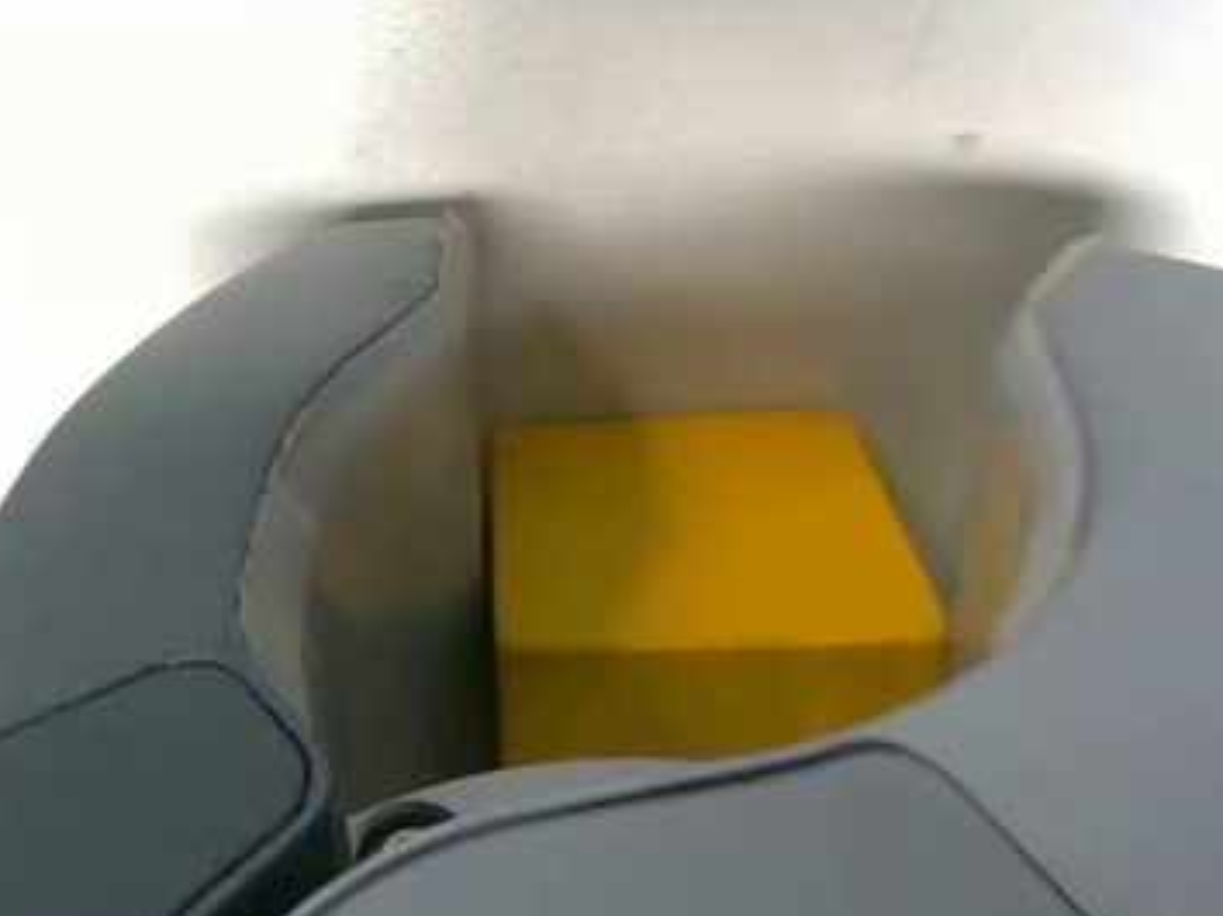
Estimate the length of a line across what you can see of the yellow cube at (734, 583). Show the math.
True span ≈ 3.8 cm
Edge pixels: (496, 593), (927, 576)
Span in the image = sqrt((927 - 496)^2 + (593 - 576)^2) = 431 px
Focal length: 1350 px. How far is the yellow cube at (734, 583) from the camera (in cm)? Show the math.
Distance from the camera = focal length * true span / span in the image = 1350 * 3.8 / 431 = 11.9 cm
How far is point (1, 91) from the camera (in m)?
0.124
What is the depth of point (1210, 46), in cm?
12.1
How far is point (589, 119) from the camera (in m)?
0.125
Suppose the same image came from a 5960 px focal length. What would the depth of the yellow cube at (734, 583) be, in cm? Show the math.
Distance from the camera = focal length * true span / span in the image = 5960 * 3.8 / 431 = 52.5 cm
